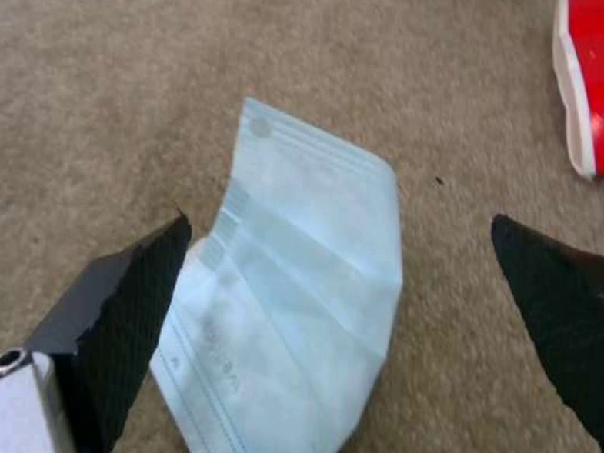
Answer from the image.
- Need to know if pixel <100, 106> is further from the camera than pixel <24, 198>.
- yes
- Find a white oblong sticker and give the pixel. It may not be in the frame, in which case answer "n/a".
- n/a
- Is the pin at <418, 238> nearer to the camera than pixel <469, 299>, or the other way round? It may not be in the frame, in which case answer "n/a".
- n/a
